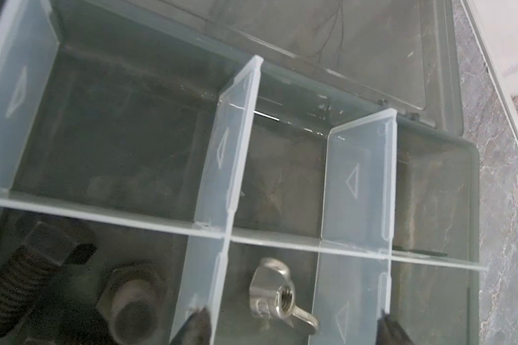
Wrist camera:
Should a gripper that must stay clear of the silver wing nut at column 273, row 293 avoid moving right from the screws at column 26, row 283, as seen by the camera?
Yes.
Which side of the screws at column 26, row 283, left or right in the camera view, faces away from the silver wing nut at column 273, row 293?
Left.
